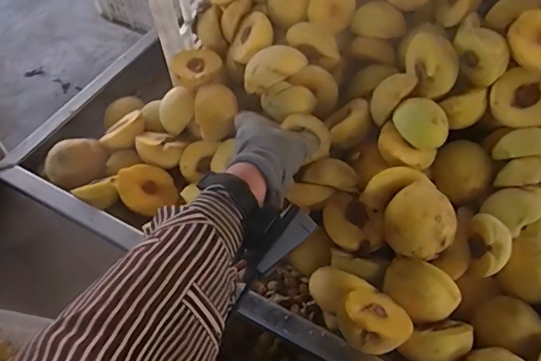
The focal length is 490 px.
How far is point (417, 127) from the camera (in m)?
0.514
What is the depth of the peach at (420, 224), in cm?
49.7
